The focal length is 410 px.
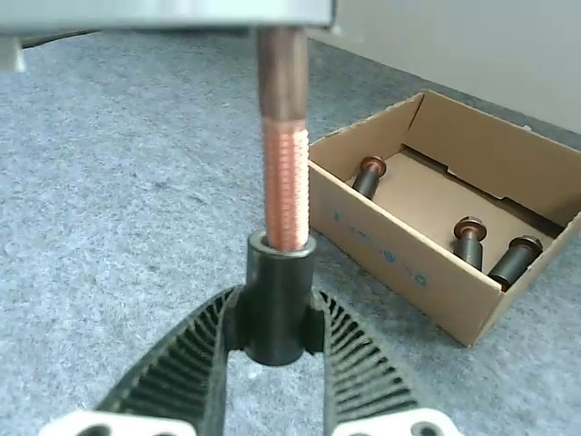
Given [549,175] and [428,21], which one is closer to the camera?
[549,175]

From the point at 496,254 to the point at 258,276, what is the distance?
22.5cm

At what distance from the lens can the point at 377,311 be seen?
242 mm

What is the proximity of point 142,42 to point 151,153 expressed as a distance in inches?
11.20

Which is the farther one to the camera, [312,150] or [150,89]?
[150,89]

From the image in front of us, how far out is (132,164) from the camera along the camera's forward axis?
348 millimetres

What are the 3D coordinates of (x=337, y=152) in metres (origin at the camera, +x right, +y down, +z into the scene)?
(0.027, -0.049, 0.304)

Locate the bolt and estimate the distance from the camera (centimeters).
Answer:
(283, 136), 8.6 centimeters

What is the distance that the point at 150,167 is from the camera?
0.34 metres

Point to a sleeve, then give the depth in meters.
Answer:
(274, 301), 0.103 meters

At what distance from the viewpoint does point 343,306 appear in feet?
0.36

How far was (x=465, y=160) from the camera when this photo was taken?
32.8 cm

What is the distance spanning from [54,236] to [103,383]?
12.5cm

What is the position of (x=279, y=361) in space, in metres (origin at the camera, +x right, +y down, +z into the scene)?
(-0.006, 0.038, 0.110)

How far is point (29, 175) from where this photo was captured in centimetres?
33.2

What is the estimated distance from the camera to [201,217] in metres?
0.30

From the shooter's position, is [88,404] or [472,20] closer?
[88,404]

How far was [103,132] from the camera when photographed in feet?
1.26

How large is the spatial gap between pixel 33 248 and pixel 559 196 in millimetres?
360
